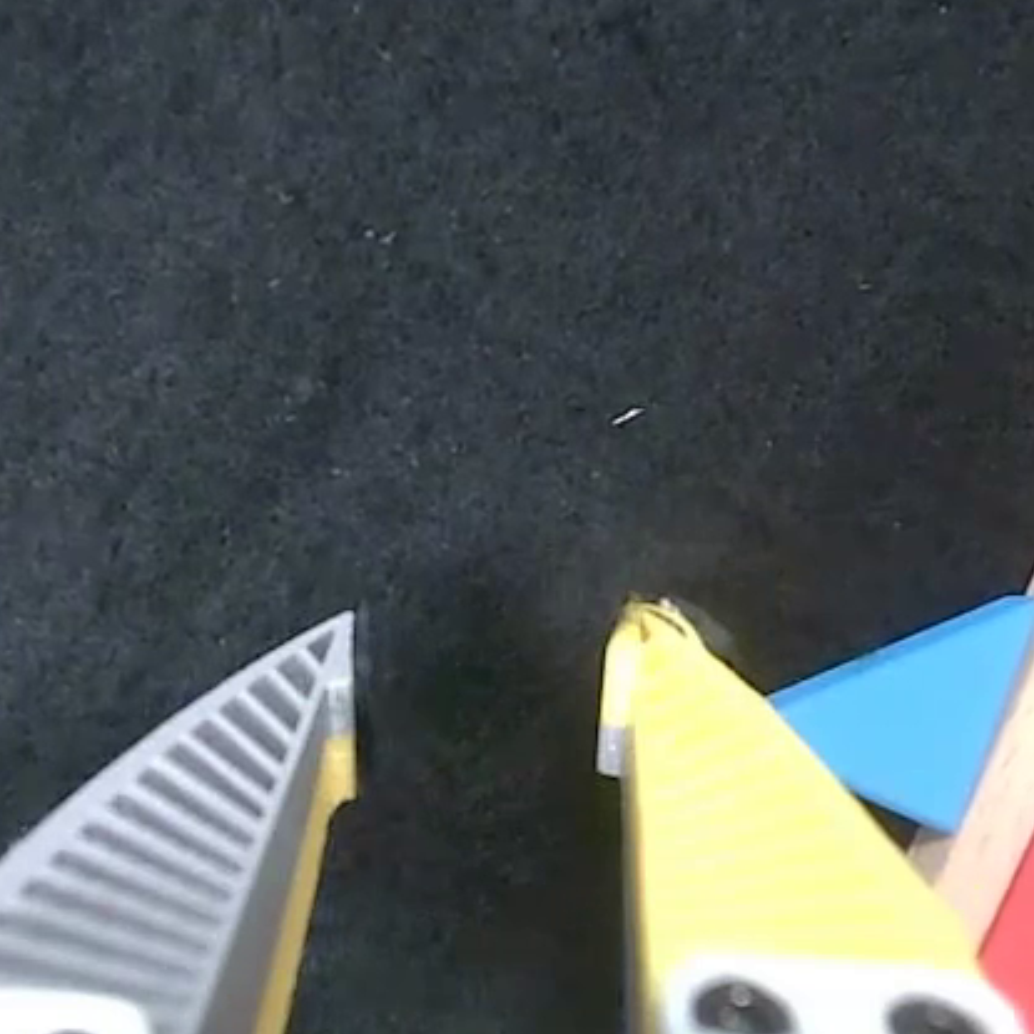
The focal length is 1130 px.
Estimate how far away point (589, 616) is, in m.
0.151
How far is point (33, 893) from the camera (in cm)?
8.7
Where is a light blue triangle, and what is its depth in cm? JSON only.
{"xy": [898, 706], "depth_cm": 14.9}
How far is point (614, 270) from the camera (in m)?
0.153
